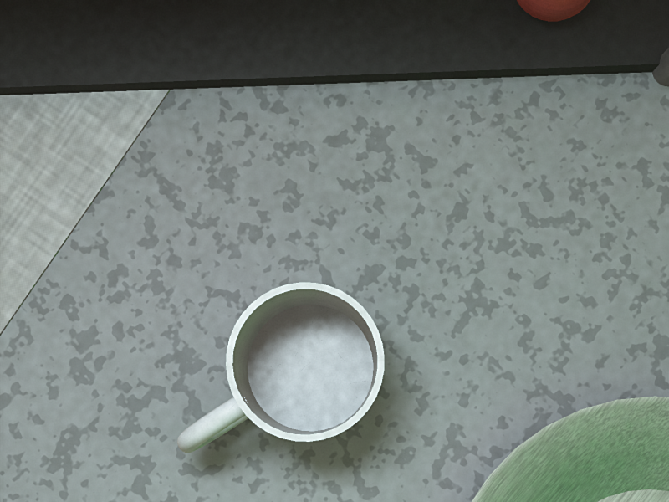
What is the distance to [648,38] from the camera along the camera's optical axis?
569 millimetres

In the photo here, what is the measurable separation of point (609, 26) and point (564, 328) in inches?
6.27

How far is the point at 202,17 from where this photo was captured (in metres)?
0.573

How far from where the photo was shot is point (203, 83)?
1.881 ft

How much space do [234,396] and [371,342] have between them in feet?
0.248

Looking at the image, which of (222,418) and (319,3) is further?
(319,3)

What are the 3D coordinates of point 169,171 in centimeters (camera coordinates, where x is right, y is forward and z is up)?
(-8.7, 57.8, 4.2)

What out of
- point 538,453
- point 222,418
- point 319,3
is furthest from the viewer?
point 319,3

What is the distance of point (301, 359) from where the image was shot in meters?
0.559

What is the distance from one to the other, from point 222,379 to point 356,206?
0.114 metres

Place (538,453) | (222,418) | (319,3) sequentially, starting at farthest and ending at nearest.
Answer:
(319,3) > (538,453) > (222,418)

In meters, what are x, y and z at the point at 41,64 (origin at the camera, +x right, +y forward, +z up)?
(-0.153, 0.570, 0.097)

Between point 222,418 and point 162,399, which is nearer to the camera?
point 222,418

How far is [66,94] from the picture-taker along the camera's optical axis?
22.92 inches

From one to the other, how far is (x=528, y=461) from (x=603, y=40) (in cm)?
22.0

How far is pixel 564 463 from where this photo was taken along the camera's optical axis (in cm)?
54.1

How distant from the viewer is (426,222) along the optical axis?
573 millimetres

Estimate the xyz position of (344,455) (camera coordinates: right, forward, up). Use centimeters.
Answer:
(0.5, 55.6, -10.4)

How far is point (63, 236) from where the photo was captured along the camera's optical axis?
571 millimetres

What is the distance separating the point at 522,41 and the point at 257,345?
0.209m

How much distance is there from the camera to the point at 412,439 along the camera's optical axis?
1.827ft

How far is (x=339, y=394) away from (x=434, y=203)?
0.111 meters
